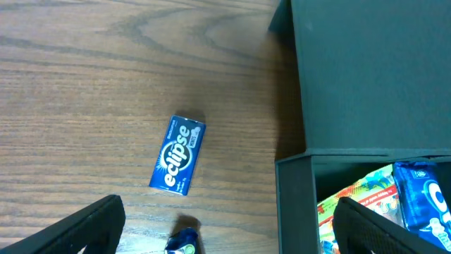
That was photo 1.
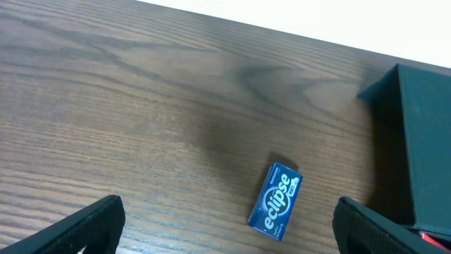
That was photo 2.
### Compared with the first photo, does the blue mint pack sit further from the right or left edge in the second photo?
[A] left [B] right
A

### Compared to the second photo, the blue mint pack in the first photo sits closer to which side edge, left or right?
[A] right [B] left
B

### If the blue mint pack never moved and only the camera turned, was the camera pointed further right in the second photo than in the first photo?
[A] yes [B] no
B

